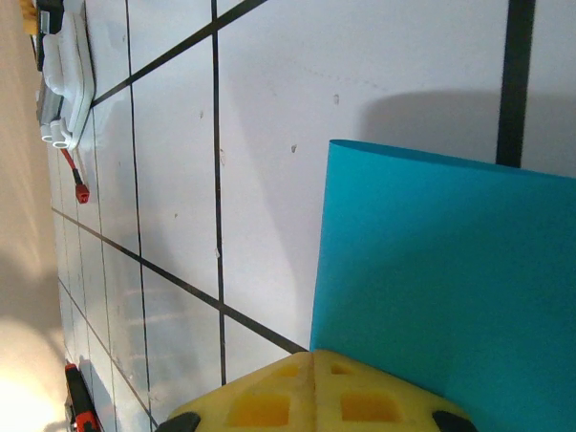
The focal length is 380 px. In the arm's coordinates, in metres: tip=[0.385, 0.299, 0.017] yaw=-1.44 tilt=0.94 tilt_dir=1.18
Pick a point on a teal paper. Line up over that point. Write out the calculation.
Teal paper: at (463, 281)
Where the gripper would land: (332, 365)
Gap right in the image ≈ 0.040 m
Gap up in the image ≈ 0.028 m
Image right, in the arm's axes = (cos(yaw), sin(yaw)) = (cos(-1.44), sin(-1.44)) = (0.130, -0.991)
Image up, in the arm's axes = (-sin(yaw), cos(yaw)) = (0.991, 0.130)
Move = gap right × image right + gap up × image up = 0.040 × (0.130, -0.991) + 0.028 × (0.991, 0.130) = (0.033, -0.036) m
New position = tip + move = (0.385, 0.299) + (0.033, -0.036) = (0.418, 0.263) m
Length of the move = √(0.033² + (-0.036)²) = 0.049 m
Lined up to begin with (within 0.02 m)? 0.049 ≥ 0.02, so no
